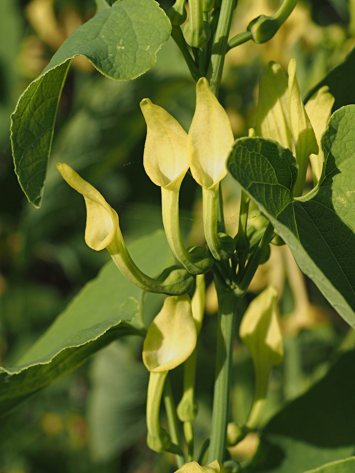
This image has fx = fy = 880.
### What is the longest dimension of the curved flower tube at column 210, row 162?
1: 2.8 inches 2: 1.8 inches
2

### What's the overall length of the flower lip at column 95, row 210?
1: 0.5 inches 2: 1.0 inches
2

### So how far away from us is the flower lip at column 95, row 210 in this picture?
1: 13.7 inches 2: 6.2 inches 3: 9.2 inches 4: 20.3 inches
3

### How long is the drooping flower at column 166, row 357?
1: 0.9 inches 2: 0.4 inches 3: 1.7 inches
3

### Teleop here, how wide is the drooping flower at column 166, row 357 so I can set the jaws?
0.5 inches.

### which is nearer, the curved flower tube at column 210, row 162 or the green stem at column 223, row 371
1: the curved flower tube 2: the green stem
1

